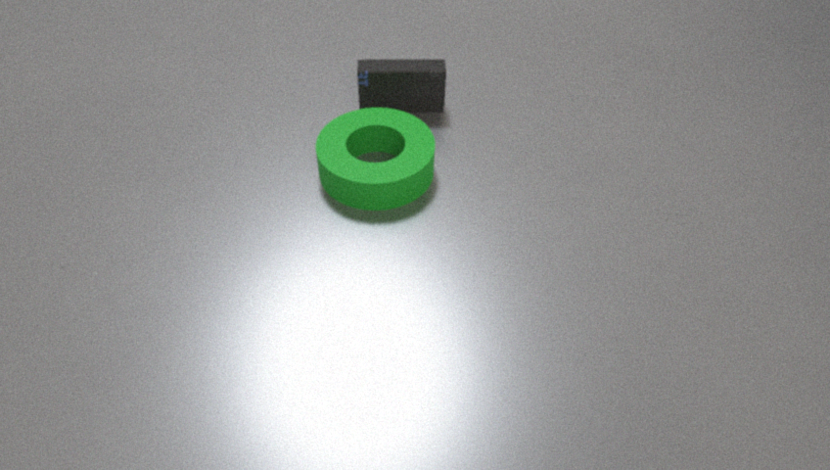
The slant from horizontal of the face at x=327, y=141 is 0 degrees.
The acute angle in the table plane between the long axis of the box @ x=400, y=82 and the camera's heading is 87 degrees.
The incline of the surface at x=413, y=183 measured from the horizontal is 90 degrees.
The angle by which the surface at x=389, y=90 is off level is 90 degrees.
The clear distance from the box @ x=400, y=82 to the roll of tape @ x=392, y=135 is 20 millimetres.
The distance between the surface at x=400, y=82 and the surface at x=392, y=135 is 40 millimetres.
